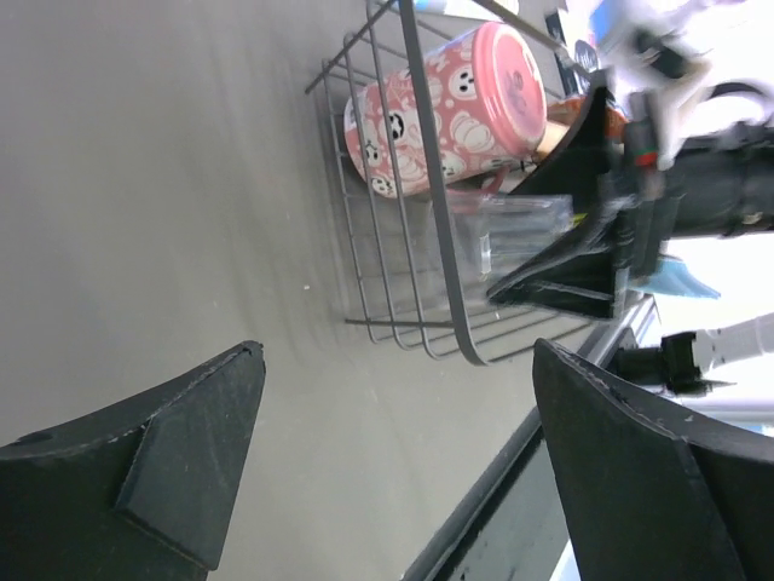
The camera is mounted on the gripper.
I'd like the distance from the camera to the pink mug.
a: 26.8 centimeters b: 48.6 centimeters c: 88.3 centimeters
a
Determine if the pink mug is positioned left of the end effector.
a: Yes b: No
b
